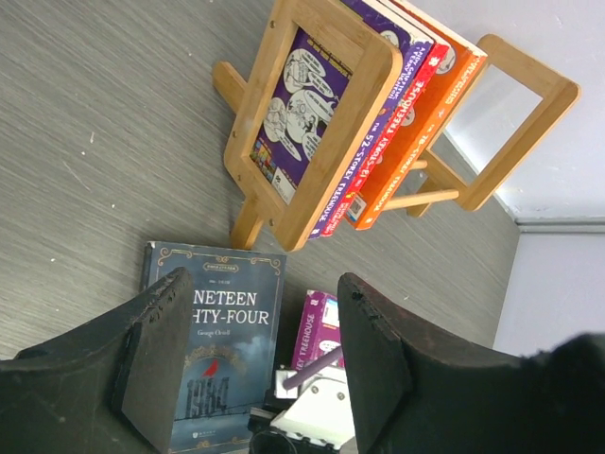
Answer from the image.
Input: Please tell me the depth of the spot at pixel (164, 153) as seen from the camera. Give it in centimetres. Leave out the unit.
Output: 42.0
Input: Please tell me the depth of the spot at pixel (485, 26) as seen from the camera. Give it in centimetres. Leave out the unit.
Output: 58.2
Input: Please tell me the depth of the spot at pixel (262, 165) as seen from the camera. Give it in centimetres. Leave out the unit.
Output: 43.5
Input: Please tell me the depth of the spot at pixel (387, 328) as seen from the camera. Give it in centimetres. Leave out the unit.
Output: 9.0
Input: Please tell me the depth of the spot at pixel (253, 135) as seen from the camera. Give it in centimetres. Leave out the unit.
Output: 42.6
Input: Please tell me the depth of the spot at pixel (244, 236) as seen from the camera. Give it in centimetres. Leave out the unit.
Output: 45.2
